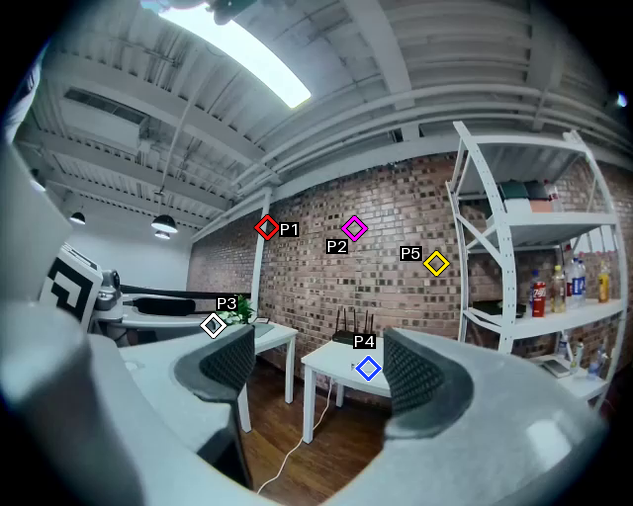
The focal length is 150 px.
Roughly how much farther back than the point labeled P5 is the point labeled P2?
around 1.4 ft
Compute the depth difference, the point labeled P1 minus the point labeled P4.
around 5.1 ft
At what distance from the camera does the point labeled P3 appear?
around 0.4 ft
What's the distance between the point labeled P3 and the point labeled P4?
around 2.5 ft
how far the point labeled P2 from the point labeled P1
around 4.4 ft
